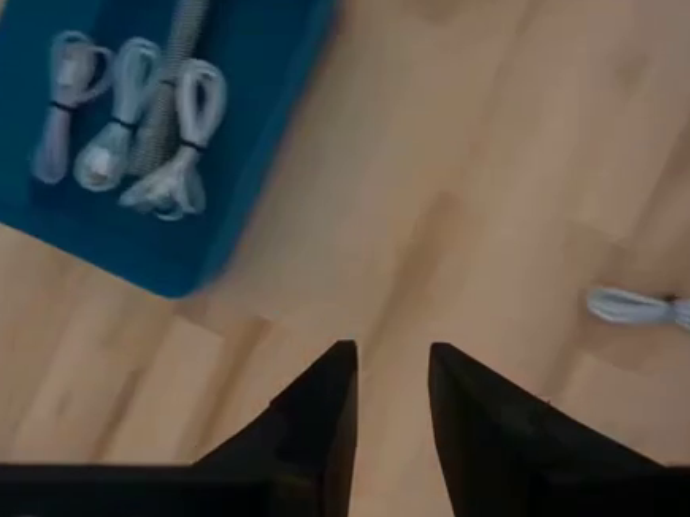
TCP correction for the tray near <265, 27> = 0.075 meters to the left and 0.103 meters up
the tray near <265, 27> depth along approach from the jaw tips = 0.318 meters
